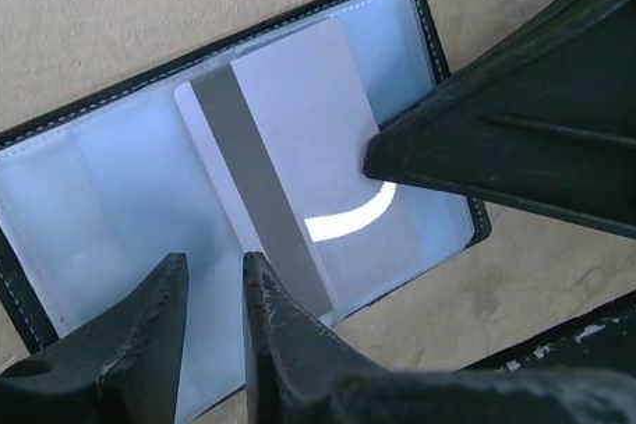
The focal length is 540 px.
Measured along the approach axis, the fingertips are short of the card holder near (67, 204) by 1.4 centimetres.
In this image, the card holder sits on the gripper's left.
